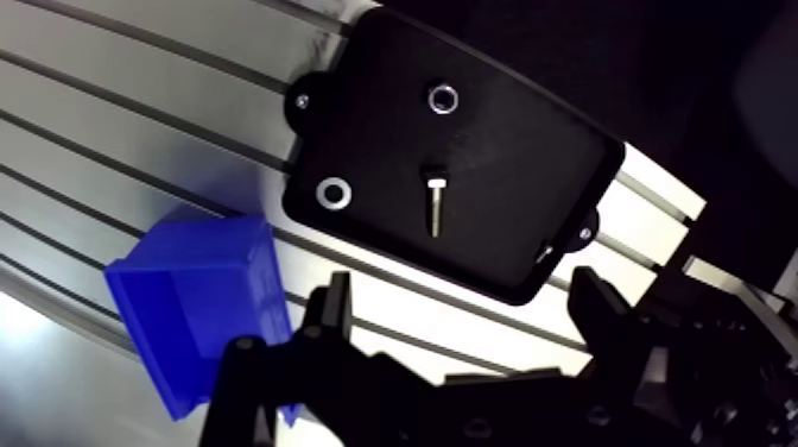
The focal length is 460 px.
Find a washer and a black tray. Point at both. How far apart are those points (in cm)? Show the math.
Washer: pixel (334, 205), depth ≈ 30.8 cm
Black tray: pixel (530, 161), depth ≈ 29.7 cm
Offset in the image plane ≈ 13.6 cm
Depth offset = 30.8 − 29.7 = 1.1 cm
Straight-line distance = √(offset in the image plane² + depth offset²) = √(13.6² + 1.1²) = 13.6 cm
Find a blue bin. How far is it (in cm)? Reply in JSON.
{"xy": [195, 284], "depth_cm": 34.4}
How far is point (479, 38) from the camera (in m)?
1.09
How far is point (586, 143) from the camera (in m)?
0.29
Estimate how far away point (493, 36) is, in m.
1.09
